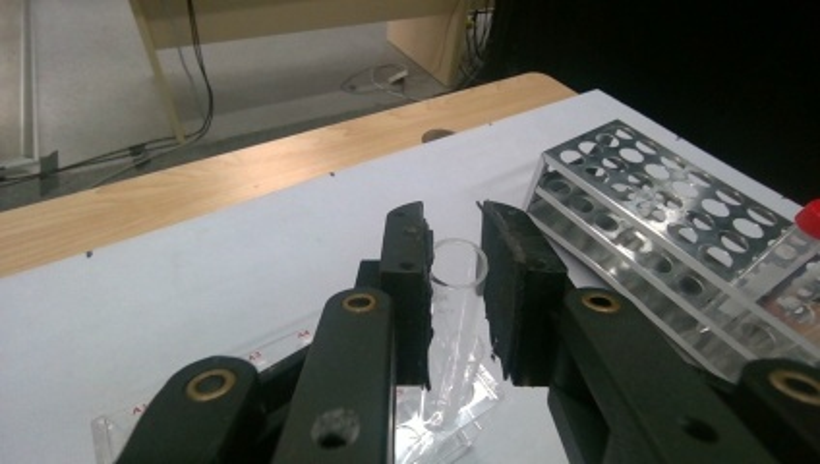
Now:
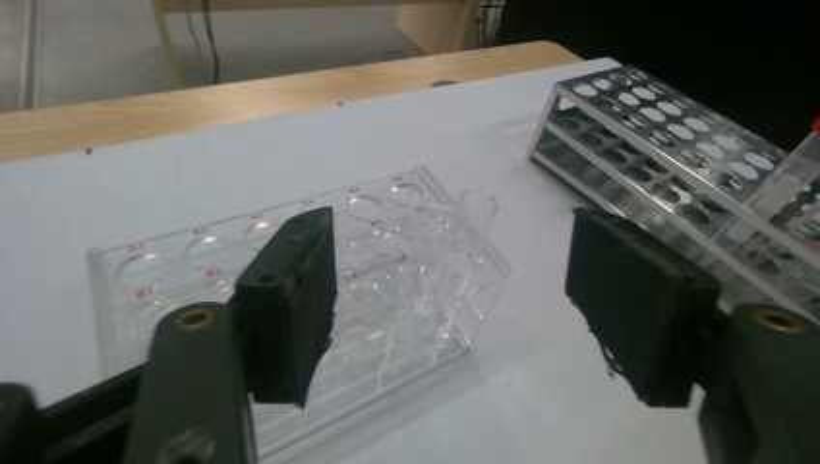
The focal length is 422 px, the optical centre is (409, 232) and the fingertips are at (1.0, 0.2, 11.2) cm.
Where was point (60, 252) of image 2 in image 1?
[67, 374]
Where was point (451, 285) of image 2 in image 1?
[456, 401]
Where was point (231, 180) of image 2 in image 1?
[229, 274]
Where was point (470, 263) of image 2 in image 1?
[468, 385]
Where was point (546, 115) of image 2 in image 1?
[536, 180]
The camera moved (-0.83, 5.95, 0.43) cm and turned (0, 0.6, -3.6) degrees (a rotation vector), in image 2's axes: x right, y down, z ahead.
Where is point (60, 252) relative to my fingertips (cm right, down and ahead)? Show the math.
Same point in image 1: (67, 374)
Lens distortion: small
With the camera's turn undone = (67, 374) rotated by (0, -0.6, 3.6) degrees = (51, 353)
Disparity in y = 353 − 252 = 101 px
Pixels from centre = 353 − 232 = 121 px
Depth = (focal length × move down − pixels from centre × move ahead) ÷ disparity = (422 × 5.95 − 121 × 0.43) ÷ 101 = (2510.9 − 52.03) ÷ 101 = 2458.87 ÷ 101 = 24.3 cm
Right of the camera ≈ -20.4 cm
Down from the camera ≈ 1.2 cm
Offset = (right, down, depth) − fingertips = (-20.4, 1.2, 24.3) − (1.0, 0.2, 11.2) = (-21.4, 1.0, 13.1) cm
Would the fingertips close on that exact spot? no
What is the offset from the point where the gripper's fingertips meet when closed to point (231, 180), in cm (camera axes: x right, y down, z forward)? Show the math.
Same point in image 1: (229, 274)
Lens distortion: small
With the camera's turn undone = (229, 274) rotated by (0, -0.6, 3.6) degrees = (221, 263)
Disparity in y = 263 − 180 = 83 px
Pixels from centre = 263 − 232 = 31 px
Depth = (focal length × move down − pixels from centre × move ahead) ÷ disparity = (422 × 5.95 − 31 × 0.43) ÷ 83 = (2510.9 − 13.33) ÷ 83 = 2497.57 ÷ 83 = 30.1 cm
Right of the camera = (x − centre x) × depth ÷ focal length = (231 − 409) × 30.1 ÷ 422 = -12.7 cm
Down from the camera = (y − centre y) × depth ÷ focal length = (180 − 232) × 30.1 ÷ 422 = -3.7 cm
Offset = (right, down, depth) − fingertips = (-12.7, -3.7, 30.1) − (1.0, 0.2, 11.2) = (-13.7, -3.9, 18.9) cm
Would the fingertips close on that exact spot? no
